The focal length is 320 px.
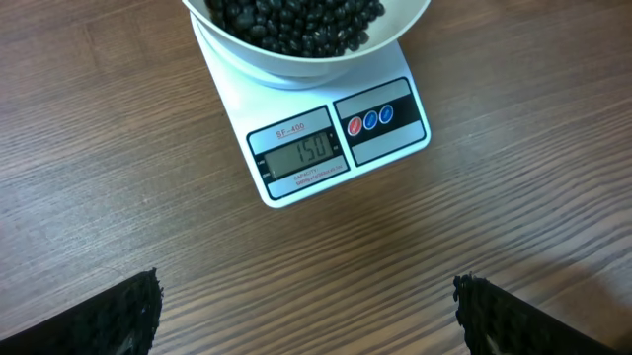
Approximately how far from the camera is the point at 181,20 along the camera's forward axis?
0.262 meters

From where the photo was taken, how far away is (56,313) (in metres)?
0.234

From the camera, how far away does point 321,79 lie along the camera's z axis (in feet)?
0.780

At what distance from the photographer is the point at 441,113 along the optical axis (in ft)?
0.958

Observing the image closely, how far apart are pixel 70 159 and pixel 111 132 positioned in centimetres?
3.5

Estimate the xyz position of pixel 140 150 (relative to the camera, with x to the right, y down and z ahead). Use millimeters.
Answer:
(-138, -22, 250)

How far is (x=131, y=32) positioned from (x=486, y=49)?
315 millimetres

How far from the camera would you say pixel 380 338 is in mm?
269

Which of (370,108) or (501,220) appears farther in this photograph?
(501,220)

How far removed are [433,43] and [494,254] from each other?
202 mm

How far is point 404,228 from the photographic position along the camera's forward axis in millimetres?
279

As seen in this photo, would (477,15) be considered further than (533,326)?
Yes

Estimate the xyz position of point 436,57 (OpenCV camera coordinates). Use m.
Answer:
(0.111, -0.112, 0.295)

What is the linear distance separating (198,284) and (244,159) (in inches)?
4.13

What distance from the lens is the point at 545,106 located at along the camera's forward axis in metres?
0.310

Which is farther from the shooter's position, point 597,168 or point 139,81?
point 597,168

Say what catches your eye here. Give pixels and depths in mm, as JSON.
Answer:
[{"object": "scale", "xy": [232, 99], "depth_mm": 242}, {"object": "bowl", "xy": [295, 67], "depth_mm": 180}]

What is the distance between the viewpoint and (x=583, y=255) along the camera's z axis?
305 mm
